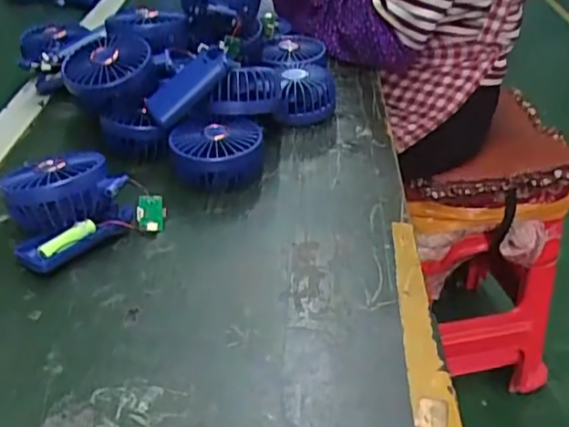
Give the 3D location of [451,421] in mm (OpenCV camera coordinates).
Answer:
(103, 128, 381)

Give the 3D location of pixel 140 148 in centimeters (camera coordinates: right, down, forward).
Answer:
(-13.5, -6.2, 58.8)

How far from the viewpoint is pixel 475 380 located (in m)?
1.25

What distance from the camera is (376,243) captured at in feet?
1.69

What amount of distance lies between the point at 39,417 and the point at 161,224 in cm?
19.0

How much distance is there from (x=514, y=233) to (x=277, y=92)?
562mm

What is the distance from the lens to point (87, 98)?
572mm

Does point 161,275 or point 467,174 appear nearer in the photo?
point 161,275

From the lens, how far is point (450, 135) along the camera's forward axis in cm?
99.3

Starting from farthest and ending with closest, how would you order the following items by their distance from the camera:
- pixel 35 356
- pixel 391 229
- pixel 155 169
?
pixel 155 169 → pixel 391 229 → pixel 35 356

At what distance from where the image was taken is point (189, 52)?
0.64 metres

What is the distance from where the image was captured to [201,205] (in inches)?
22.04

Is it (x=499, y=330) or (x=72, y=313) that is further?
(x=499, y=330)

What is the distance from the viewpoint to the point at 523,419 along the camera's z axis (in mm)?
1220

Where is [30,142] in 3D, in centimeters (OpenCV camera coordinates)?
(-26.4, -7.4, 64.9)

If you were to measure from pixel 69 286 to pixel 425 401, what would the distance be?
0.27 meters

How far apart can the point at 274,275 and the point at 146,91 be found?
0.824 ft

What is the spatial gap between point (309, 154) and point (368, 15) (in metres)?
0.23

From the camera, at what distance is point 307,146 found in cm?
64.0

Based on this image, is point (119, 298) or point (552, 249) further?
point (552, 249)

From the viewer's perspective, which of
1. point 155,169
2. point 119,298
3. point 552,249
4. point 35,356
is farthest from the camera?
point 552,249

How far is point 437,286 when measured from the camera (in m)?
1.07
